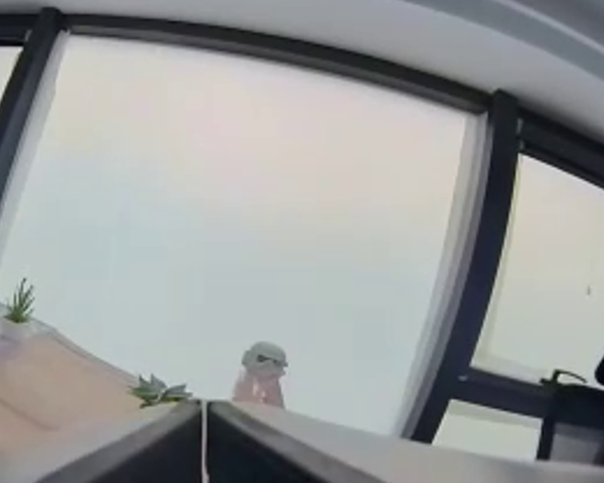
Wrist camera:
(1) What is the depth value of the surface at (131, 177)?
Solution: About 107.9 centimetres from the camera.
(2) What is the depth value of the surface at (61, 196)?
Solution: About 106.0 centimetres from the camera.
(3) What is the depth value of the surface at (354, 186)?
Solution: About 112.6 centimetres from the camera.
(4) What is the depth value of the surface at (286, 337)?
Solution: About 109.1 centimetres from the camera.
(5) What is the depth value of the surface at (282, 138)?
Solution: About 111.8 centimetres from the camera.
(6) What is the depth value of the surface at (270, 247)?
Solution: About 110.0 centimetres from the camera.
